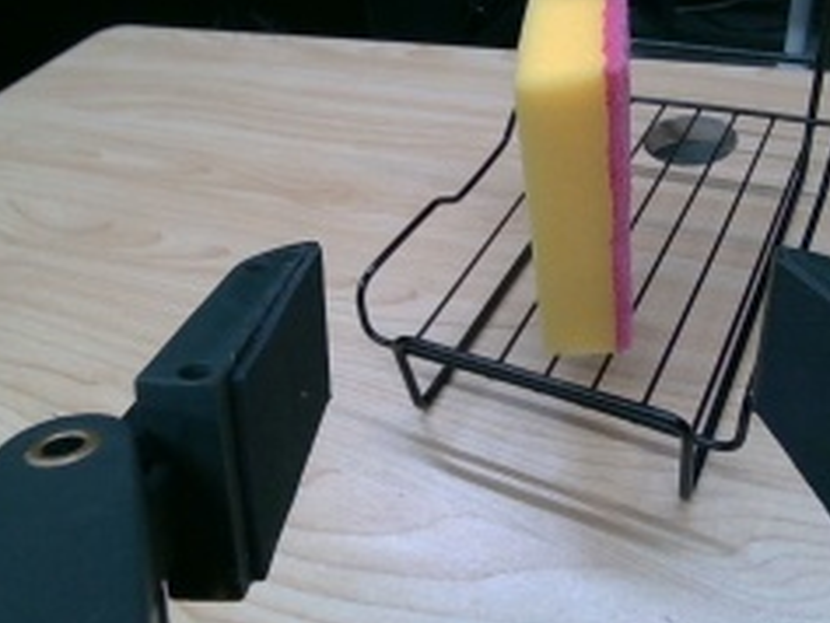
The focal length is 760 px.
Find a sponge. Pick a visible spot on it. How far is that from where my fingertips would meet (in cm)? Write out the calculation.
Where the fingertips would meet: at (542, 317), depth ≈ 11.2 cm
Sponge: at (576, 159), depth ≈ 21.0 cm
Forward = object depth - fingertip depth = 21.0 - 11.2 = 9.8 cm
Right of the fingertips ≈ 1.7 cm
Down from the fingertips ≈ -3.8 cm
Distance = sqrt(forward^2 + right^2 + down^2) = sqrt(9.8^2 + 1.7^2 + (-3.8)^2) = 10.6 cm
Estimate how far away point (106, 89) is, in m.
0.59
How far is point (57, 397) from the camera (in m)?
0.35
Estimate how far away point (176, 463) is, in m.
0.07
